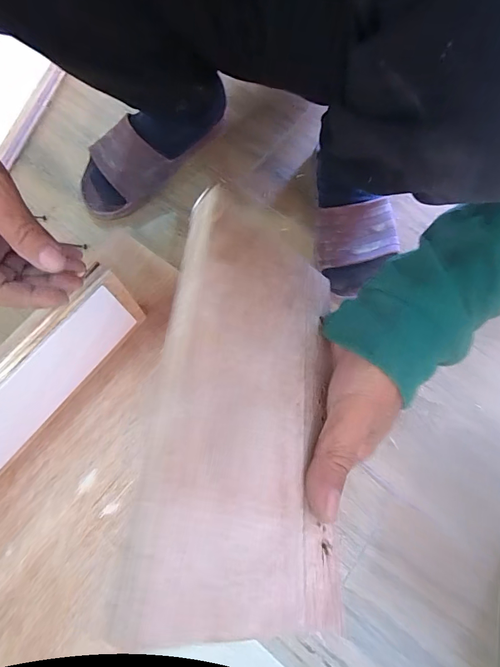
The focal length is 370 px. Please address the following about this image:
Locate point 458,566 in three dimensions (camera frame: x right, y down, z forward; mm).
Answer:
(217, 242, 384)

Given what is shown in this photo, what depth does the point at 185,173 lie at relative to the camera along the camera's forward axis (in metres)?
0.53

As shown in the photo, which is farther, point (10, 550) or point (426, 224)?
point (426, 224)

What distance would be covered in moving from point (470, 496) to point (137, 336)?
41.3 cm

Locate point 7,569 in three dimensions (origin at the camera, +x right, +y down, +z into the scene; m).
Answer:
(-0.238, 0.231, 0.362)

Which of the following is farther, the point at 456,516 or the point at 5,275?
the point at 456,516

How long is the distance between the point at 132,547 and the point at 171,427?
0.05 m

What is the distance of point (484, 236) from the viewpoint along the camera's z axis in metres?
0.23

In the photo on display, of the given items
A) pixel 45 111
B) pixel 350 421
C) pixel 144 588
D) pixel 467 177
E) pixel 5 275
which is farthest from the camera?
pixel 45 111

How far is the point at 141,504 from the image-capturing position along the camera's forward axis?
0.481 ft

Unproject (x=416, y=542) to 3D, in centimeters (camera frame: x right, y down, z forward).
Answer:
(17.6, 22.0, 38.9)

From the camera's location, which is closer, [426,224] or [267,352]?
[267,352]

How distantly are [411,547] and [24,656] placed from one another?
1.282 feet

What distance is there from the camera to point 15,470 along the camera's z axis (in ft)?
1.28

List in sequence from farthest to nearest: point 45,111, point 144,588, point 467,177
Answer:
point 45,111, point 467,177, point 144,588

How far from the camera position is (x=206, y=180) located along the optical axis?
532 mm

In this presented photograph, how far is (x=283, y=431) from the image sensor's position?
204 millimetres

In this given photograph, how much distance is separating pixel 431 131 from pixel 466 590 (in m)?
0.44

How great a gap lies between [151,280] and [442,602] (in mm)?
470

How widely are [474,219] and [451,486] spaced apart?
0.31 m

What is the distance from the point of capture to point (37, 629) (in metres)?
0.35

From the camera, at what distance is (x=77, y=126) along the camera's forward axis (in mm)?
546

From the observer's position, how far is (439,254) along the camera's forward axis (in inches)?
9.53
